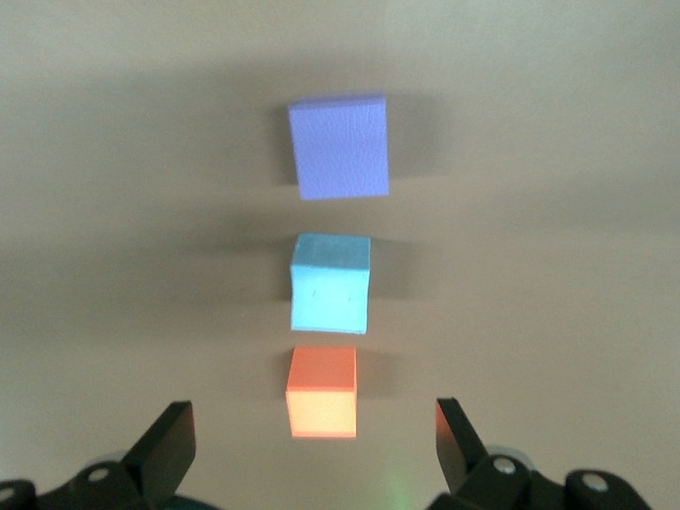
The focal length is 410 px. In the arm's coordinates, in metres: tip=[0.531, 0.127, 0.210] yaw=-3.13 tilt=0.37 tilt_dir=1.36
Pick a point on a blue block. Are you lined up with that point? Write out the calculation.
Blue block: pixel (330, 283)
Going straight down, the gripper lands at: (347, 213)
Offset right in the image ≈ -0.009 m
Offset up in the image ≈ -0.035 m
Image right, in the arm's axes = (cos(yaw), sin(yaw)) = (cos(-3.13), sin(-3.13)) = (-1.000, -0.012)
Image up, in the arm's axes = (-sin(yaw), cos(yaw)) = (0.012, -1.000)
Move = offset right · image right + offset up · image up = -0.009 · (-1.000, -0.012) + (-0.035) · (0.012, -1.000) = (0.009, 0.035) m
Goal = tip + move = (0.531, 0.127) + (0.009, 0.035) = (0.540, 0.162) m
Length of the move = √(0.009² + 0.035²) = 0.036 m
Lined up (within 0.02 m)? 0.036 ≥ 0.02, so no
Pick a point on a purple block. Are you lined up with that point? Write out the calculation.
Purple block: pixel (340, 146)
Going straight down, the gripper lands at: (347, 213)
Offset right in the image ≈ -0.001 m
Offset up in the image ≈ 0.070 m
Image right, in the arm's axes = (cos(yaw), sin(yaw)) = (cos(-3.13), sin(-3.13)) = (-1.000, -0.012)
Image up, in the arm's axes = (-sin(yaw), cos(yaw)) = (0.012, -1.000)
Move = offset right · image right + offset up · image up = -0.001 · (-1.000, -0.012) + 0.070 · (0.012, -1.000) = (0.002, -0.070) m
Goal = tip + move = (0.531, 0.127) + (0.002, -0.070) = (0.533, 0.057) m
Length of the move = √(0.002² + (-0.070)²) = 0.070 m
Lined up (within 0.02 m)? 0.070 ≥ 0.02, so no
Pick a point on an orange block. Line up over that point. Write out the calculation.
Orange block: pixel (322, 391)
Going straight down, the gripper lands at: (347, 213)
Offset right in the image ≈ -0.020 m
Offset up in the image ≈ -0.150 m
Image right, in the arm's axes = (cos(yaw), sin(yaw)) = (cos(-3.13), sin(-3.13)) = (-1.000, -0.012)
Image up, in the arm's axes = (-sin(yaw), cos(yaw)) = (0.012, -1.000)
Move = offset right · image right + offset up · image up = -0.020 · (-1.000, -0.012) + (-0.150) · (0.012, -1.000) = (0.018, 0.150) m
Goal = tip + move = (0.531, 0.127) + (0.018, 0.150) = (0.549, 0.277) m
Length of the move = √(0.018² + 0.150²) = 0.151 m
Lined up already (within 0.02 m)? 0.151 ≥ 0.02, so no
